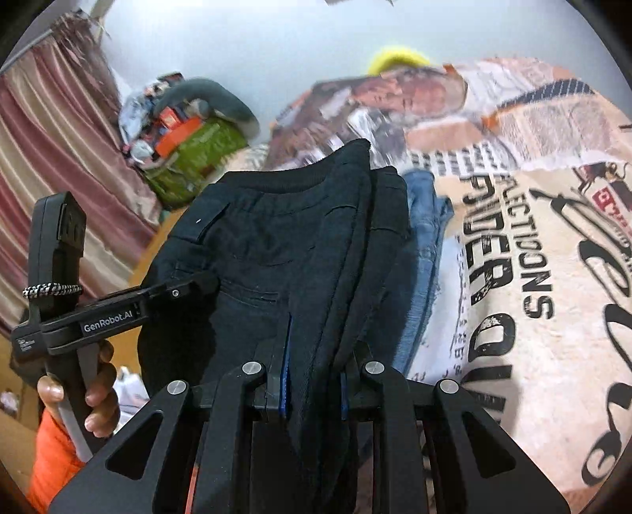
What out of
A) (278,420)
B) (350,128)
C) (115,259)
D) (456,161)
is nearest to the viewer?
(278,420)

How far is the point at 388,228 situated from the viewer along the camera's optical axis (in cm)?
11.7

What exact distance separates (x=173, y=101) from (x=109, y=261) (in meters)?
1.00

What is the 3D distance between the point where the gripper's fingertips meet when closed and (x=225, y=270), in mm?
99

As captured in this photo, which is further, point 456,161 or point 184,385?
point 456,161

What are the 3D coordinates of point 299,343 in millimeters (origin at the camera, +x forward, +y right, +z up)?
(90, -4, -31)

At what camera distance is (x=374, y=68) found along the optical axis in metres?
0.83

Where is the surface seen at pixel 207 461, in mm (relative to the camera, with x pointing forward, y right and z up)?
(39, -24, -47)

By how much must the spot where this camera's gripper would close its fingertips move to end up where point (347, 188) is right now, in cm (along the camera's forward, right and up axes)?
(0.6, 2.1, 7.9)

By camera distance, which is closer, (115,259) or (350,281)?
(350,281)

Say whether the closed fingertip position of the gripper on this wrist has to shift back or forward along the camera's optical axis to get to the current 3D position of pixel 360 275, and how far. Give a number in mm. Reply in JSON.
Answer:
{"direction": "back", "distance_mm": 23}

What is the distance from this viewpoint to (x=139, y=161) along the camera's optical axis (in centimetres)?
120.9

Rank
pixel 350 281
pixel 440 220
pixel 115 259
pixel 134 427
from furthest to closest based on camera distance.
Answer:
pixel 115 259 > pixel 440 220 > pixel 350 281 > pixel 134 427

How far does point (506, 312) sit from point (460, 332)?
36 mm

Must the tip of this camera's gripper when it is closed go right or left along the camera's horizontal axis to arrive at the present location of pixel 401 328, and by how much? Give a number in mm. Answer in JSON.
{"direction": "right", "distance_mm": 62}

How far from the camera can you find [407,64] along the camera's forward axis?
754mm

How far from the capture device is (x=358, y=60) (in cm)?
82.9

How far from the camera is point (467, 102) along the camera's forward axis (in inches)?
9.78

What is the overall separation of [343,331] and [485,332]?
0.09 meters

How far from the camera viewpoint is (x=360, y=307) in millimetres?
98

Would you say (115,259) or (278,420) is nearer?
(278,420)

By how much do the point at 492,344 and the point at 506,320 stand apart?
0.055ft

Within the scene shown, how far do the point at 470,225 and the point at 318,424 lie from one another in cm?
19.7

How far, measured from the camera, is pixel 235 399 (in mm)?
62

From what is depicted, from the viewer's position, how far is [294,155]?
385 mm

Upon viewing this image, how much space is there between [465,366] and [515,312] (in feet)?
0.15

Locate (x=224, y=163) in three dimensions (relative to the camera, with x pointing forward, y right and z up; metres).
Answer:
(0.821, -0.315, 0.369)
